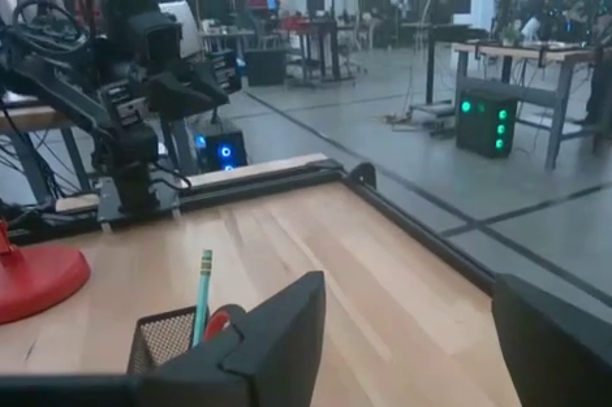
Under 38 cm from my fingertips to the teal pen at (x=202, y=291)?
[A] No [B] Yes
[B]

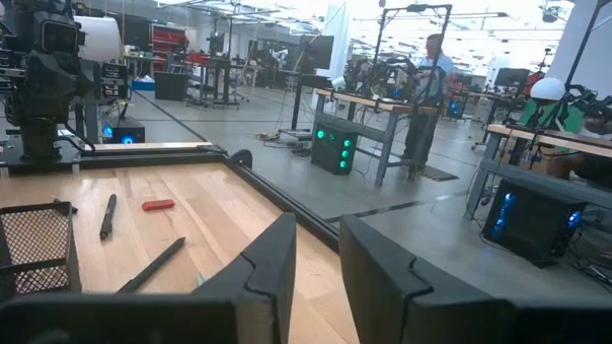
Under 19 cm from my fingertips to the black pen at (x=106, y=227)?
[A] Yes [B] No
[B]

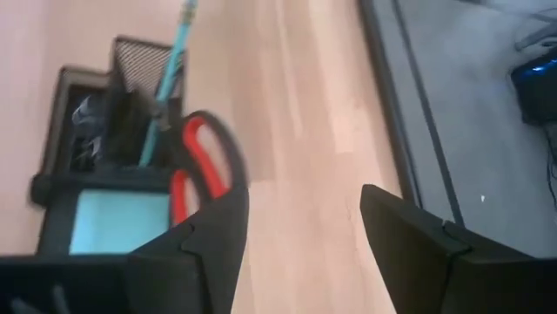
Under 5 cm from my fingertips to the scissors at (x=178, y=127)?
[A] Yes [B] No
[B]

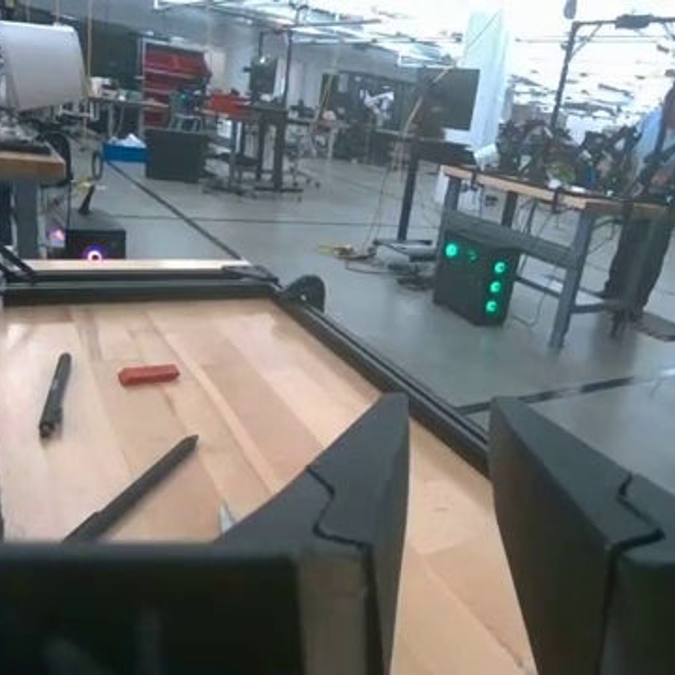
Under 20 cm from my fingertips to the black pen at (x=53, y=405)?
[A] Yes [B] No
[B]

